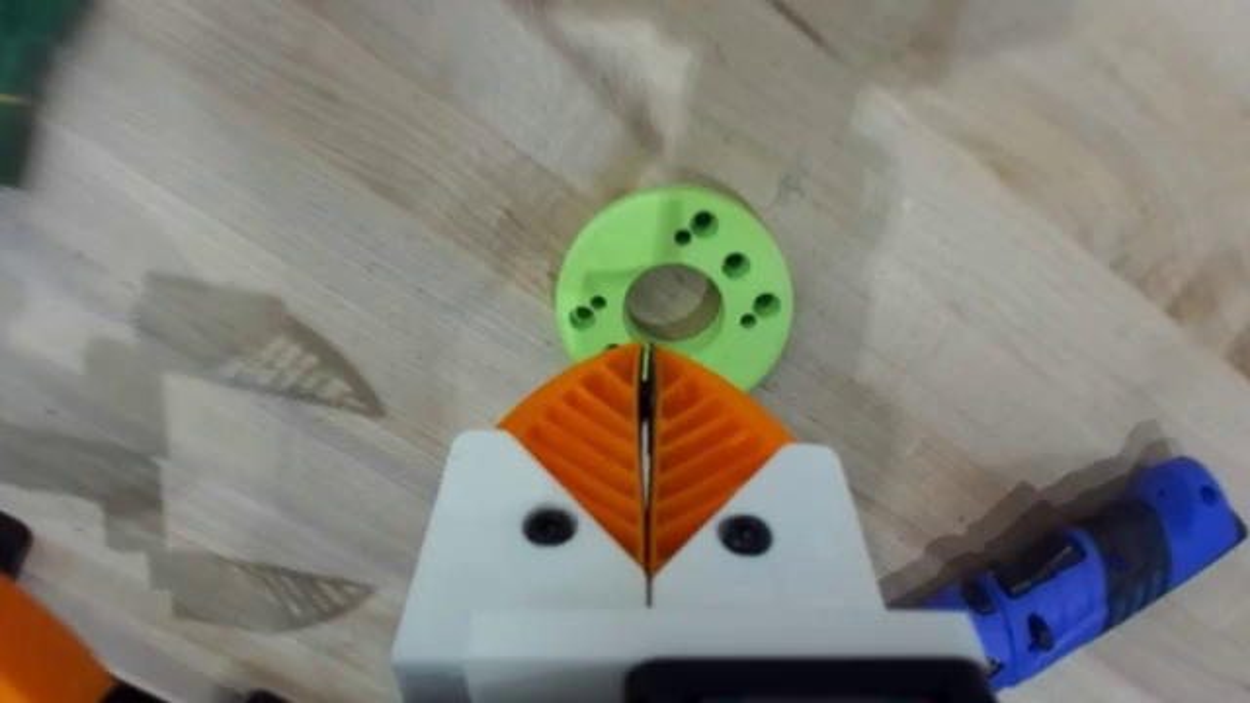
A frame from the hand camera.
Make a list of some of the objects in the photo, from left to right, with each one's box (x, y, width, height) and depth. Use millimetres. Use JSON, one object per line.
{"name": "green plastic ring", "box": [555, 186, 238, 205], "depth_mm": 253}
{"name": "blue power tool", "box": [922, 459, 324, 232], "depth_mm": 285}

